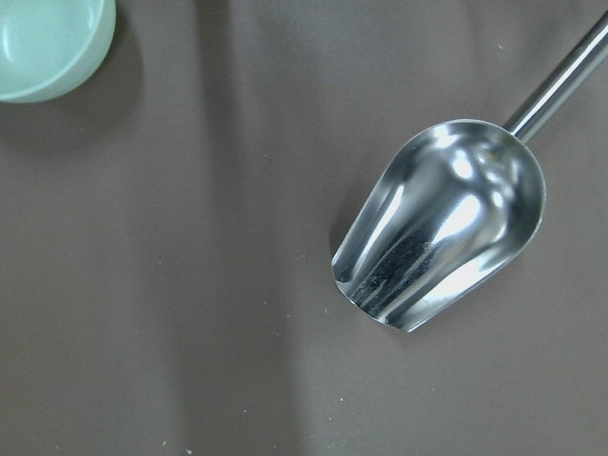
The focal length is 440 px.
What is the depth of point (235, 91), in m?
0.323
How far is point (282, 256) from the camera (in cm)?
32.0
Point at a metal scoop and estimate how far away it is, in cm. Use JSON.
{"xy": [452, 209], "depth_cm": 29.1}
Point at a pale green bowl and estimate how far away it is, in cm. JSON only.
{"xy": [53, 40], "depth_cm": 32.5}
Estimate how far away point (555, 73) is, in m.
0.266
